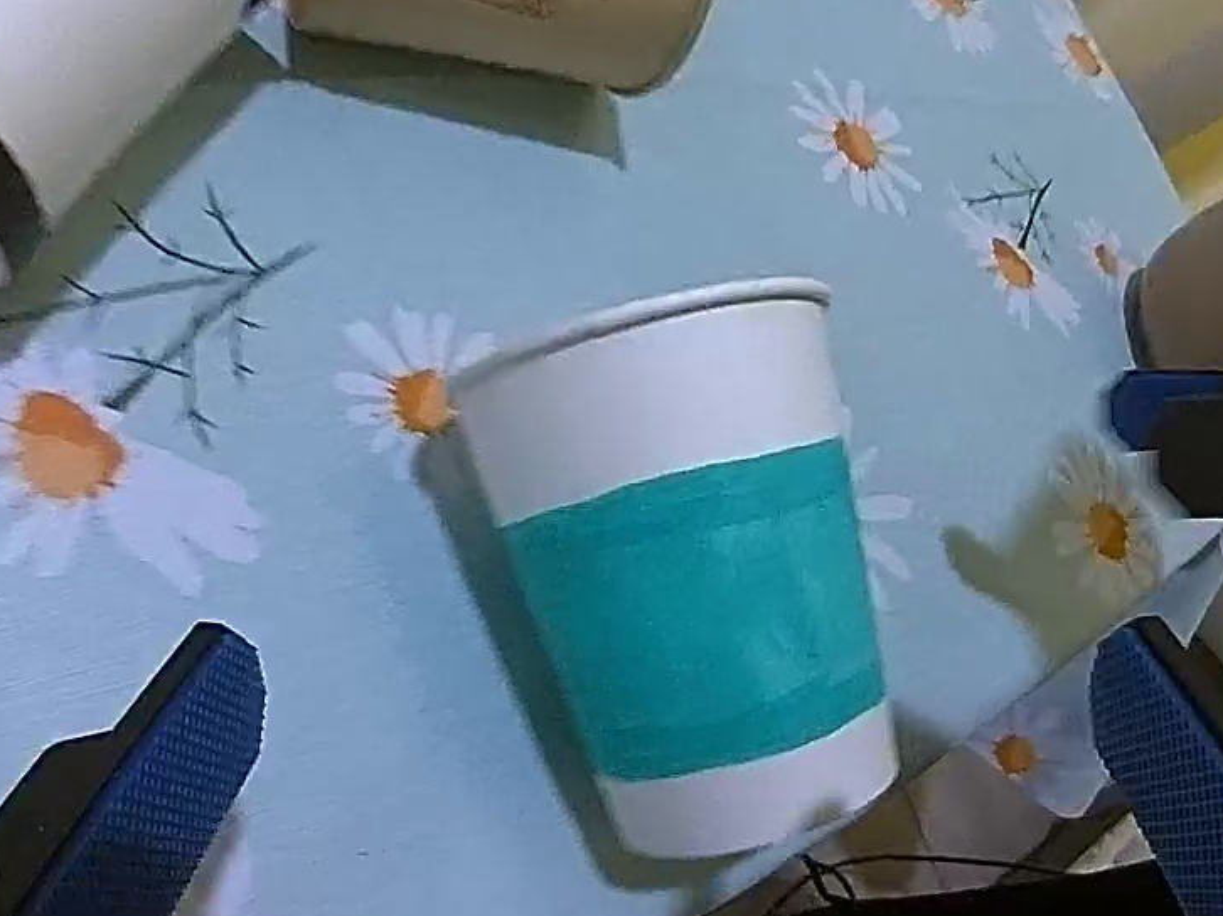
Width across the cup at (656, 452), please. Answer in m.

~0.057 metres

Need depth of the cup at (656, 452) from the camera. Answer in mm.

~157 millimetres

